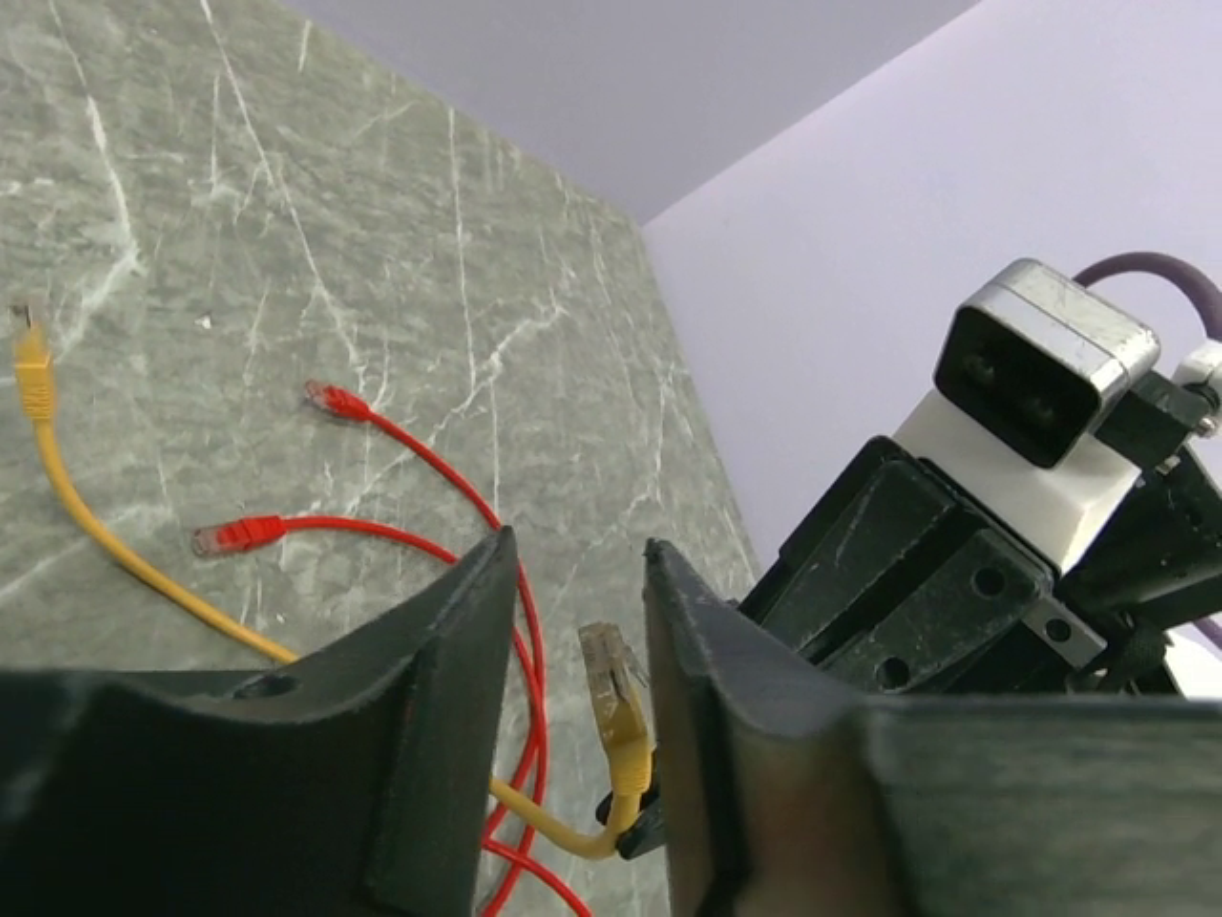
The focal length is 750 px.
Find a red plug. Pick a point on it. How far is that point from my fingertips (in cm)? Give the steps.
Where the fingertips would meet: pixel (578, 552), depth ~ 14.9 cm
Red plug: pixel (249, 533), depth ~ 35.4 cm
Ahead = object depth - fingertip depth = 35.4 - 14.9 = 20.5 cm
Right of the fingertips ~ -16.5 cm
Down from the fingertips ~ 1.6 cm
Distance = sqrt(ahead**2 + right**2 + down**2) = sqrt(20.5**2 + (-16.5)**2 + 1.6**2) = 26.4 cm
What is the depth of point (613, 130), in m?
0.793
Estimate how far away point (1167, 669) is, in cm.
29.4
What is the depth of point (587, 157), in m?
0.819
